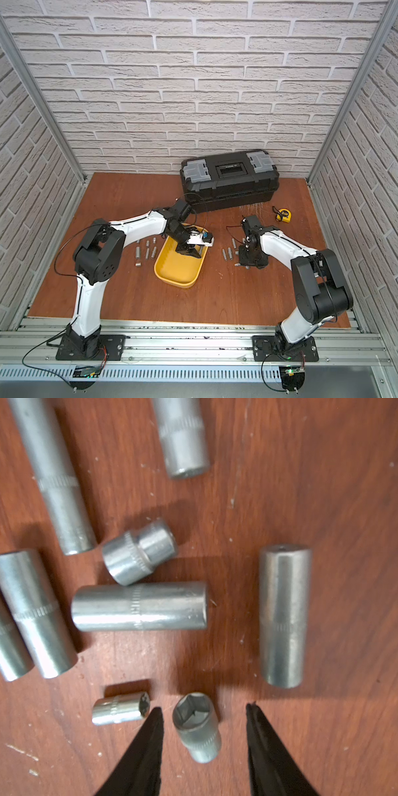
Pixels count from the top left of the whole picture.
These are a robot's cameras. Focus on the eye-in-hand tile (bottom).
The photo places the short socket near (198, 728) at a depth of 0.088 metres.
